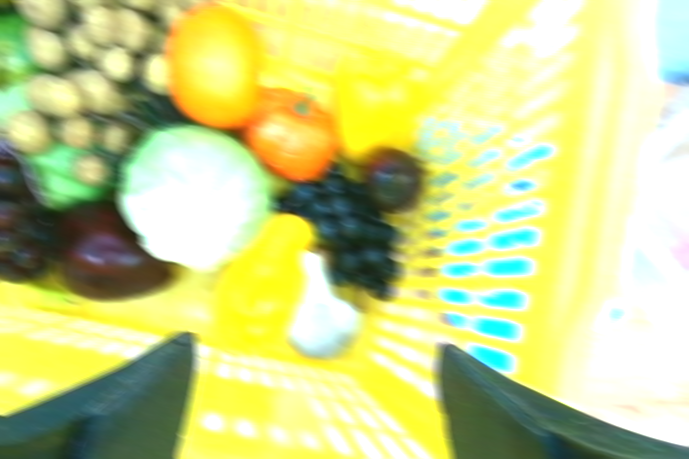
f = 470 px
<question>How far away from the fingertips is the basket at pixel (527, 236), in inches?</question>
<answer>5.8 inches.</answer>
